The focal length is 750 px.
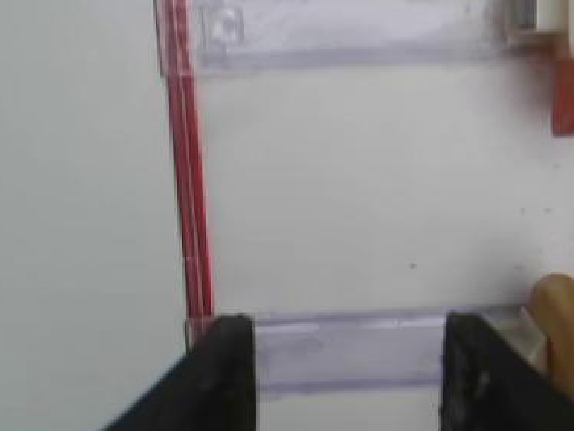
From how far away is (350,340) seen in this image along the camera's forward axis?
31.7cm

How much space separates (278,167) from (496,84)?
93 millimetres

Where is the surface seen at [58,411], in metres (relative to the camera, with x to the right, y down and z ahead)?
(-0.097, 0.084, 0.333)

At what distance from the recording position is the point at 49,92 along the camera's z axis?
30.5 cm

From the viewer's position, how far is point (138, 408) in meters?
0.089

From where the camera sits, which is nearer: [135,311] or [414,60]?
[414,60]

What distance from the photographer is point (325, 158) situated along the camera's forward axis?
0.990ft

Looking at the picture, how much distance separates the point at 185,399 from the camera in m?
0.090

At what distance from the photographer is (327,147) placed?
0.987ft

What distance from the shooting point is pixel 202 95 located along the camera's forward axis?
301mm

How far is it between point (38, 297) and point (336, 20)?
16.8cm

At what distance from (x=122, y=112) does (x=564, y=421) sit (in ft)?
0.822

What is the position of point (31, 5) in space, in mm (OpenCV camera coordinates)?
(-99, -82, 299)

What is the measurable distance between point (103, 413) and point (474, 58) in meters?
0.215

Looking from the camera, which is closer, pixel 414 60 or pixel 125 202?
pixel 414 60

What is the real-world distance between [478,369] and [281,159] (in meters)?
0.214

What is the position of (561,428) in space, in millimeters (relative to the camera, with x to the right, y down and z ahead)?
(30, 23, 81)

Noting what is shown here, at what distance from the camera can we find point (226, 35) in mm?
295

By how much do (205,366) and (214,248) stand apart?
215 millimetres

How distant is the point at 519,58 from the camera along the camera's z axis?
28.7 cm

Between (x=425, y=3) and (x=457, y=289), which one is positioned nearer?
(x=425, y=3)
